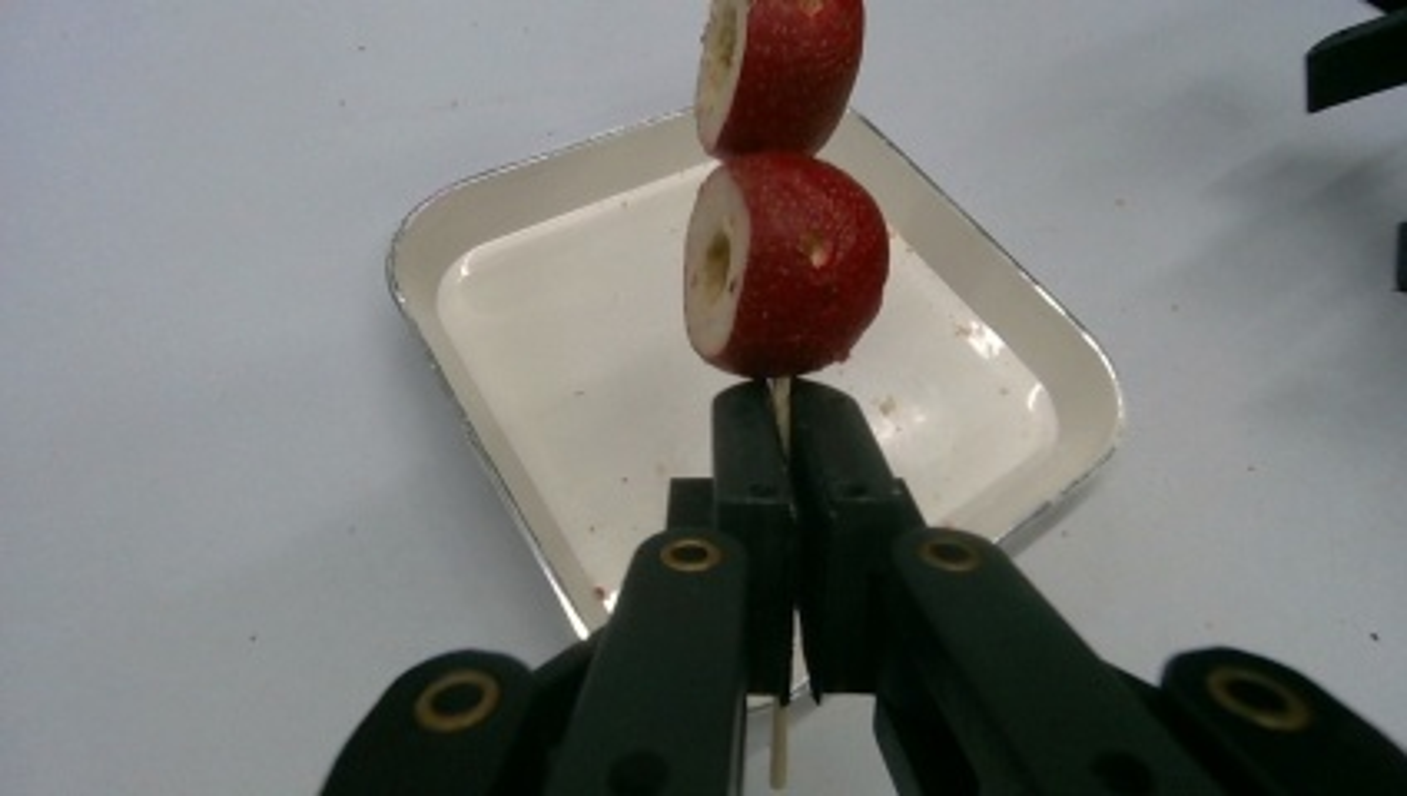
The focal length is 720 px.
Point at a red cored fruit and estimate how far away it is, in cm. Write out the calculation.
Location: (788, 237)
Endpoints: (786, 154), (786, 373)
Size in the image = 373 - 154 = 219 px
Actual size ≈ 2.8 cm
Distance from the camera = focal length × actual size / size in the image = 720 × 2.8 / 219 = 9.2 cm
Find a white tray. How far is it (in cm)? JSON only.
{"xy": [535, 266], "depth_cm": 20.0}
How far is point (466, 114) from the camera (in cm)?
23.1
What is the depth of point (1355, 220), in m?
0.264
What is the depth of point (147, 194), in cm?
19.8
